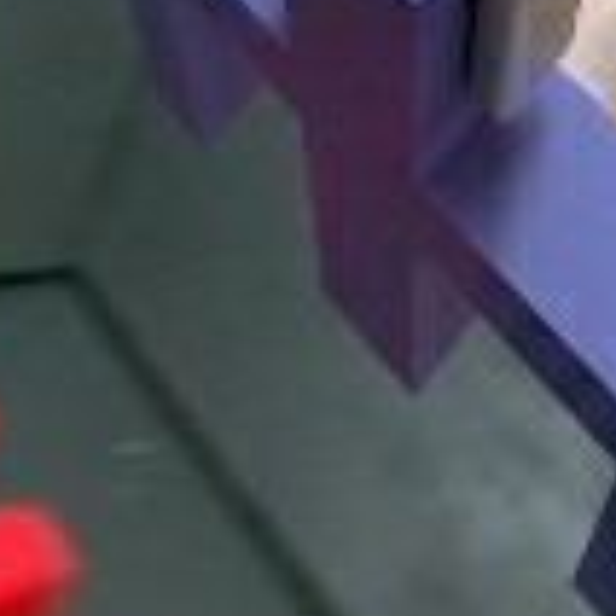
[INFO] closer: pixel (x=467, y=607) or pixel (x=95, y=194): pixel (x=467, y=607)
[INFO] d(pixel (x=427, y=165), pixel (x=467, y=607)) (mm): 380
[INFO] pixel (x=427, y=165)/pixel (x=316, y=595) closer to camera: pixel (x=427, y=165)
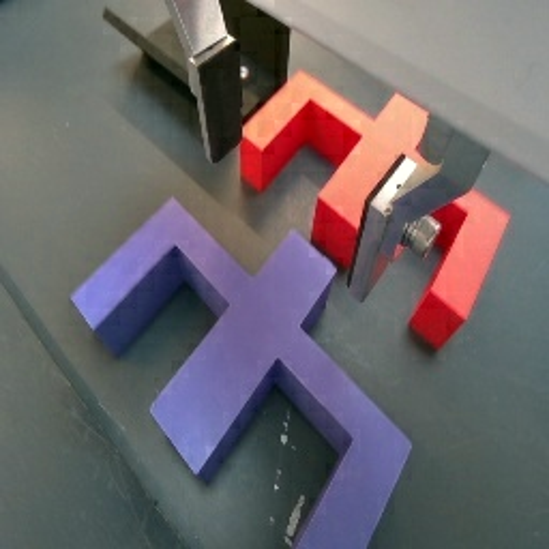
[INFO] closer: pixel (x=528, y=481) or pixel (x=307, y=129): pixel (x=528, y=481)
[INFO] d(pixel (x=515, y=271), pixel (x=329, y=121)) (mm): 144
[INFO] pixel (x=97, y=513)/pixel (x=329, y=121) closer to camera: pixel (x=97, y=513)
